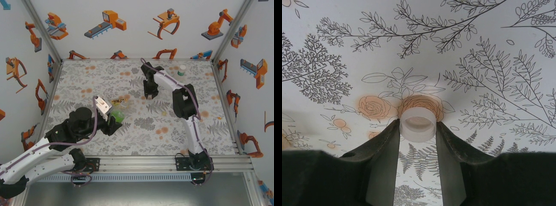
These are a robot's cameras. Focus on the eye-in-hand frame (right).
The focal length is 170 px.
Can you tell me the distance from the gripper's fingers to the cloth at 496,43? 87 millimeters.
